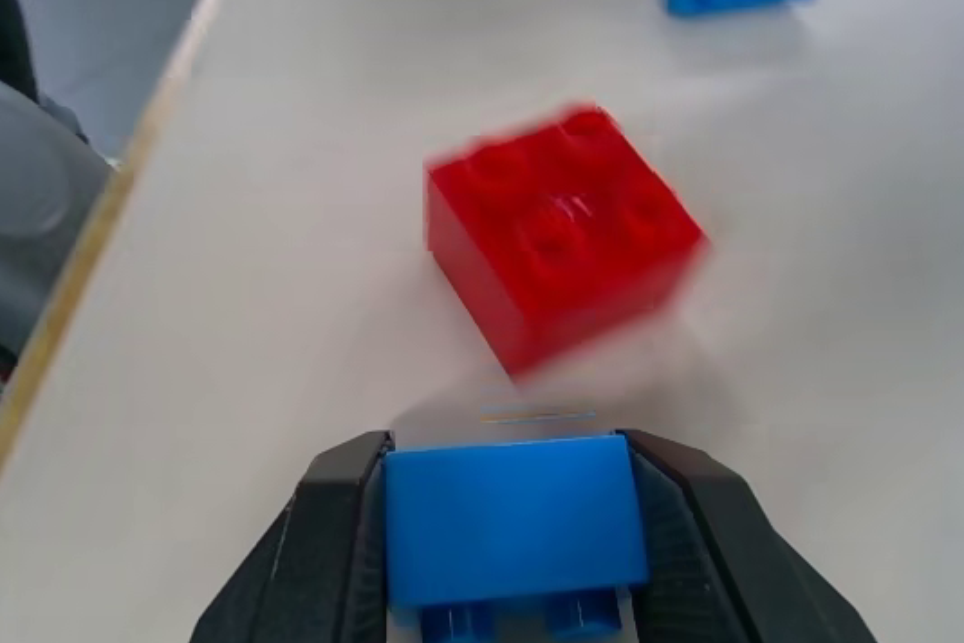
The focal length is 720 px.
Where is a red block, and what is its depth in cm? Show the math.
Position in the image: (562, 233)
Endpoints: (515, 135), (609, 330)
Apparent span = sqrt((609 - 515)^2 + (330 - 135)^2) = 216 px
Physical span ≈ 3.4 cm
Depth = focal length * physical span / apparent span = 720 * 3.4 / 216 = 11.3 cm
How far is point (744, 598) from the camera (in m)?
0.063
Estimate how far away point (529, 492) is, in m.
0.086
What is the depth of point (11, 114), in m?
0.282
